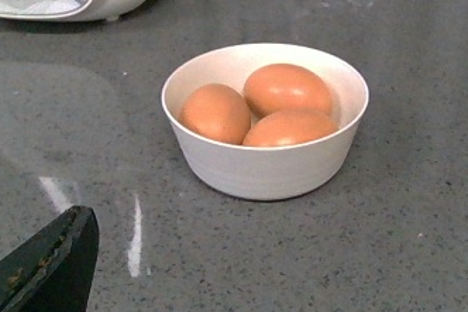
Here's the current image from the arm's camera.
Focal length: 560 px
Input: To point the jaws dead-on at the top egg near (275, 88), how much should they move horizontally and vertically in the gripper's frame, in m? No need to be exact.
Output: 0.01 left, 0.10 down
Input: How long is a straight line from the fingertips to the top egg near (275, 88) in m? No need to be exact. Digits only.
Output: 0.25
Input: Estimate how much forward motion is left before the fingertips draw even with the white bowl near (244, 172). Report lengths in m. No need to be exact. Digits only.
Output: 0.16
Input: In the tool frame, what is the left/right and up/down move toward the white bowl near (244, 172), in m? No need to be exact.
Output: 0.02 left, 0.11 down
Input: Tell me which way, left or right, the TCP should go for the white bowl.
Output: left
